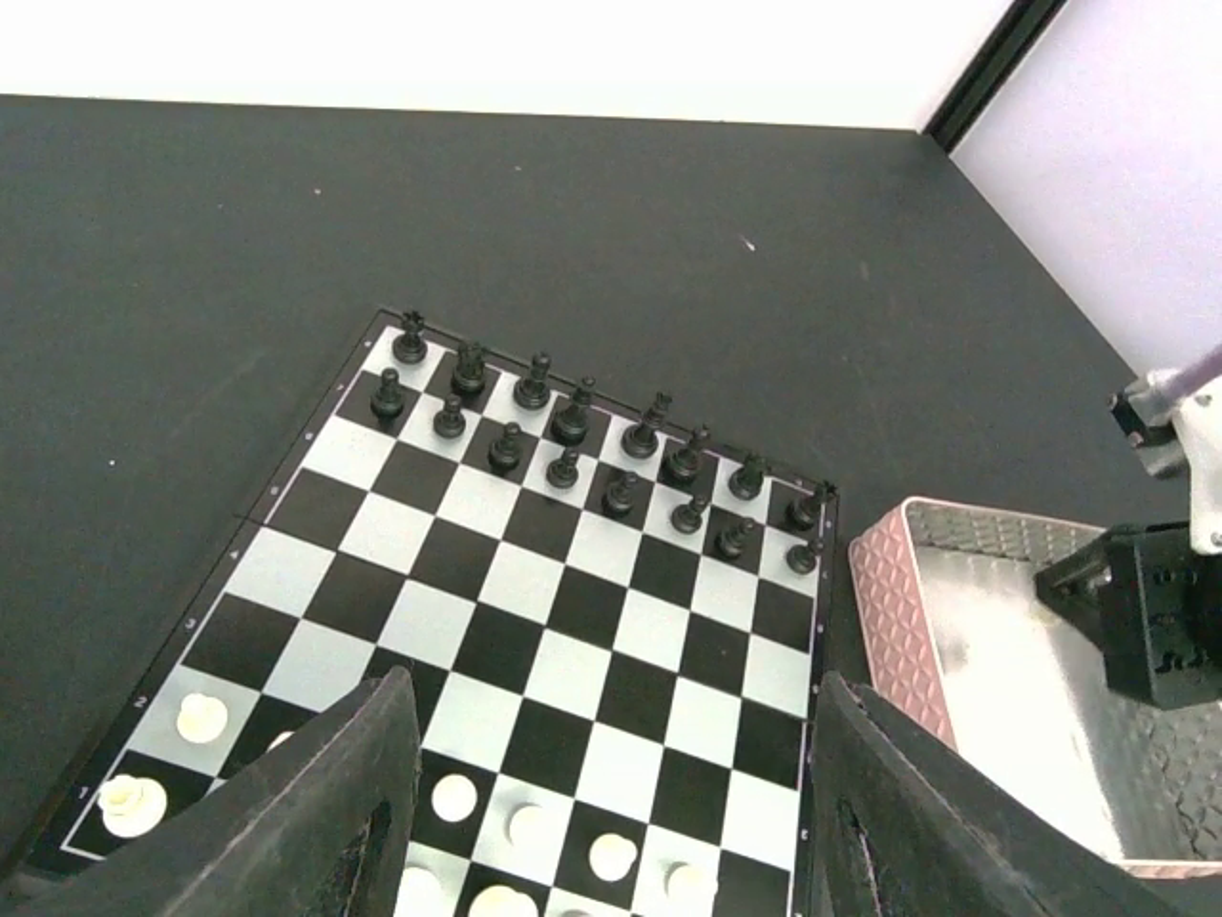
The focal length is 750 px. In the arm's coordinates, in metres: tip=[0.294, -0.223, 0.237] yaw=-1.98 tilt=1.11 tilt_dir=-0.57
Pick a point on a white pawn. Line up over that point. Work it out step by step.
White pawn: at (201, 715)
Where the gripper would land: (433, 901)
Error right in the picture ≈ -0.090 m
Error up in the picture ≈ 0.051 m
Picture right, in the arm's axes = (cos(yaw), sin(yaw)) = (cos(-1.98), sin(-1.98)) = (-0.398, -0.917)
Picture up, in the arm's axes = (-sin(yaw), cos(yaw)) = (0.917, -0.398)
Move = error right × picture right + error up × picture up = -0.090 × (-0.398, -0.917) + 0.051 × (0.917, -0.398) = (0.083, 0.062) m
Target = tip + move = (0.294, -0.223) + (0.083, 0.062) = (0.377, -0.161) m
Length of the move = √(0.083² + 0.062²) = 0.104 m
Lined up before the move (within 0.02 m)? 0.104 ≥ 0.02, so no
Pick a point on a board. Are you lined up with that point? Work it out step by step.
Board: at (613, 677)
Where the gripper would land: (433, 901)
Error right in the picture ≈ 0.063 m
Error up in the picture ≈ 0.087 m
Picture right, in the arm's axes = (cos(yaw), sin(yaw)) = (cos(-1.98), sin(-1.98)) = (-0.398, -0.917)
Picture up, in the arm's axes = (-sin(yaw), cos(yaw)) = (0.917, -0.398)
Move = error right × picture right + error up × picture up = 0.063 × (-0.398, -0.917) + 0.087 × (0.917, -0.398) = (0.055, -0.092) m
Target = tip + move = (0.294, -0.223) + (0.055, -0.092) = (0.349, -0.315) m
Length of the move = √(0.055² + (-0.092)²) = 0.107 m
Lined up (within 0.02 m)? 0.107 ≥ 0.02, so no
